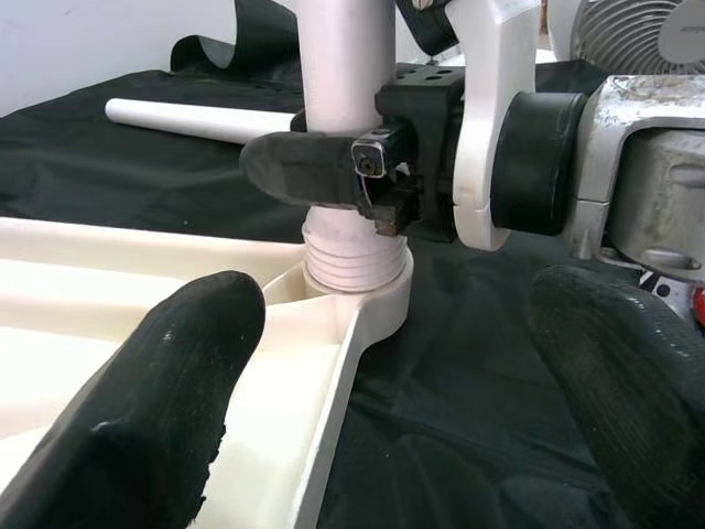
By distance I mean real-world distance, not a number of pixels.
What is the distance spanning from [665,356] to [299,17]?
0.144 metres

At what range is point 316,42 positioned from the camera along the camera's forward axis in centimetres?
14.5

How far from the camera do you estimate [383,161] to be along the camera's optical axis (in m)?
0.131

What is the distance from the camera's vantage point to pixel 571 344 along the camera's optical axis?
8.3cm

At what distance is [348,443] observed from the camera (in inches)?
7.41

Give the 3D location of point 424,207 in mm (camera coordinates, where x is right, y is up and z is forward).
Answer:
(23, 19, 147)

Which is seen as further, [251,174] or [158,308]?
[251,174]

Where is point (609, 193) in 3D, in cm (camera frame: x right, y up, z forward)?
(6.8, 1.9, 11.7)

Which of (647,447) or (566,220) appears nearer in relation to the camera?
(647,447)

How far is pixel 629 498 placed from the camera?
67 millimetres

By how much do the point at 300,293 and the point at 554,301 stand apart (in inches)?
5.71

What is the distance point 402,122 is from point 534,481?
0.142 metres

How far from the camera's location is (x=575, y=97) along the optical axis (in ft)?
0.405

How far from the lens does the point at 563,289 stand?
0.087 m

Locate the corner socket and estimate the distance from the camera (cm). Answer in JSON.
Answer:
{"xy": [388, 313], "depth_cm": 21.0}

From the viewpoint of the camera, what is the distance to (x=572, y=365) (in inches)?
3.25

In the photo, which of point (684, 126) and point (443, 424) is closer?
point (684, 126)

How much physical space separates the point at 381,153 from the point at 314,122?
0.043m
